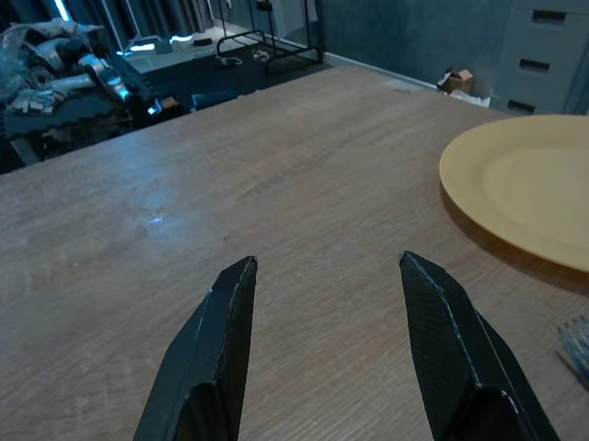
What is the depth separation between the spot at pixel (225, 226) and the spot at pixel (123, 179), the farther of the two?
84 millimeters
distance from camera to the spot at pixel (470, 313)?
77 millimeters
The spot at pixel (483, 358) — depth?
69 millimeters
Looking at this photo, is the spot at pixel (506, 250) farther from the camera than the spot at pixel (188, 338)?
Yep
